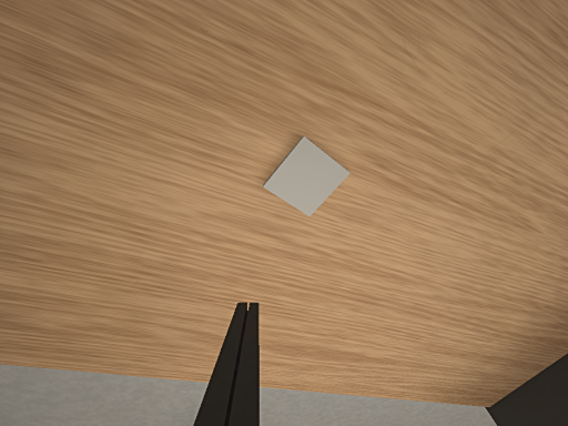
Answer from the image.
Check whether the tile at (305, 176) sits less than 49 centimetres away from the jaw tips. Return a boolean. True
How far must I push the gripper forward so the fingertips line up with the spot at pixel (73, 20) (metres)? 0.189 metres in the pointing direction.
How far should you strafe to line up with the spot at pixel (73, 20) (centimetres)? About 16.1 centimetres left.
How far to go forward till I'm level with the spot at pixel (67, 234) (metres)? 0.236 metres along the approach axis.
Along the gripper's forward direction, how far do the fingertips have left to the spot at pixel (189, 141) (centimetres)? Around 22.6 centimetres forward.
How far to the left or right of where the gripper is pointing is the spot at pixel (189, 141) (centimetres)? Looks like 8.5 centimetres left.
